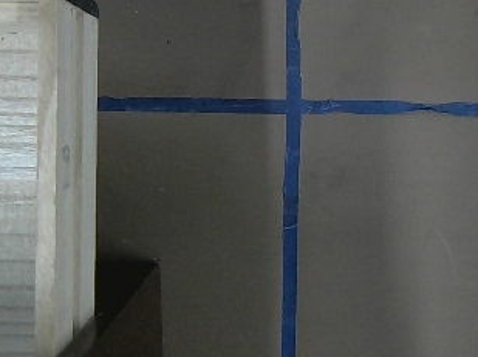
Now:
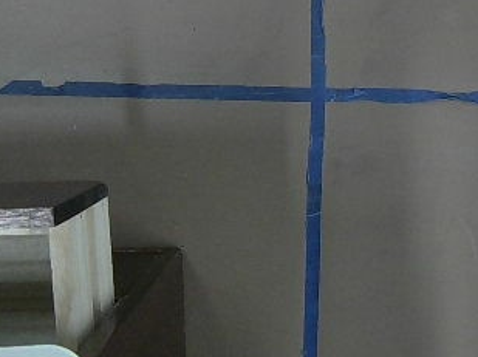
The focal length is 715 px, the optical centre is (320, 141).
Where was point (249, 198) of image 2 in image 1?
[226, 211]
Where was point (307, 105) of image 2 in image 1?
[282, 118]
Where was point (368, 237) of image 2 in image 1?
[346, 249]
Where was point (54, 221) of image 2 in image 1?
moved
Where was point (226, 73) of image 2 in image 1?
[202, 85]
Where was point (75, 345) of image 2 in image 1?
out of view
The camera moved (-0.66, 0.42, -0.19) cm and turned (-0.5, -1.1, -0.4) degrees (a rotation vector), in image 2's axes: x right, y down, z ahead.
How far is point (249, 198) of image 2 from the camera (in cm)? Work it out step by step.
Same point in image 1: (226, 211)
Lens distortion: small
Corrected for the turn = (226, 211) rotated by (0.5, 1.1, 0.4) degrees = (240, 204)
Parallax in x = 240 - 249 = -9 px, too small to triangulate
Depth by eye ~ 50.3 cm
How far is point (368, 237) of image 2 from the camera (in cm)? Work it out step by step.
Same point in image 1: (346, 249)
Lens distortion: small
Corrected for the turn = (346, 249) rotated by (0.5, 1.1, 0.4) degrees = (359, 243)
Parallax in x = 359 - 368 = -9 px, too small to triangulate
Depth by eye ~ 50.6 cm
